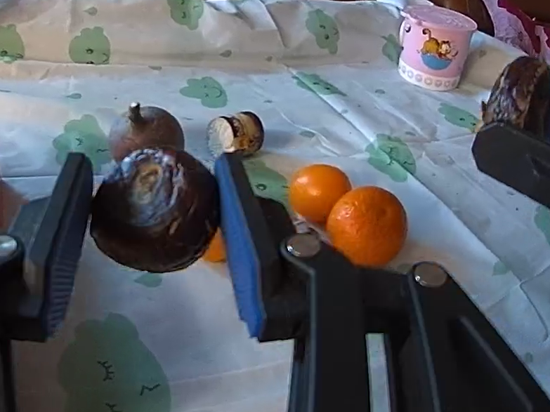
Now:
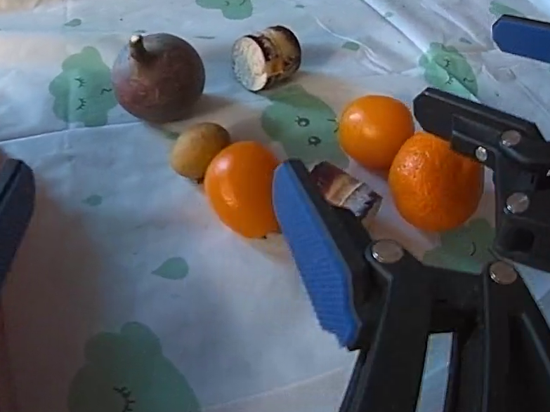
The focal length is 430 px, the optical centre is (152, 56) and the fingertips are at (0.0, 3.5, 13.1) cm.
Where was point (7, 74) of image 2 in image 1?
[15, 128]
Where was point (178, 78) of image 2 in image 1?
[163, 140]
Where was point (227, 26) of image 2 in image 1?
[205, 112]
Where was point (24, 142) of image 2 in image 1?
[30, 180]
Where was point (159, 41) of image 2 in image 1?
[151, 111]
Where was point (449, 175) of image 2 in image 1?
[373, 218]
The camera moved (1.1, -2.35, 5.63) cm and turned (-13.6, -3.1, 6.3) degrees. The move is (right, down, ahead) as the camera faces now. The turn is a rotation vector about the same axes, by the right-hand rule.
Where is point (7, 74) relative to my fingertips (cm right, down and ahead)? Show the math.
Match in image 1: (15, 128)
Lens distortion: small
Corrected for the turn = (15, 128) rotated by (13.6, 3.1, -6.3) degrees = (45, 38)
Shift in x = 45 - 7 = 38 px
Pixels from centre = 45 - 152 = -107 px
Depth = (focal length * move right - pixels from centre * move ahead) / shift = (430 * 1.1 - (-107) * 5.63) / 38 = (473 - (-602.41)) / 38 = 1075.41 / 38 = 28.3 cm
Right of the camera ≈ -9.9 cm
Down from the camera ≈ 1.2 cm
Offset = (right, down, depth) - fingertips = (-9.9, 1.2, 28.3) - (0.0, 3.5, 13.1) = (-9.9, -2.3, 15.2) cm
Between the fingers? no
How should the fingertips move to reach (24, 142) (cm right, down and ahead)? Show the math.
Match in image 1: (30, 180)
Lens distortion: too large to triangulate
Depth ≈ 22.3 cm
Right of the camera ≈ -6.9 cm
Down from the camera ≈ 4.7 cm
Offset = (right, down, depth) - fingertips = (-6.9, 4.7, 22.3) - (0.0, 3.5, 13.1) = (-6.9, 1.2, 9.2) cm
Between the fingers? no
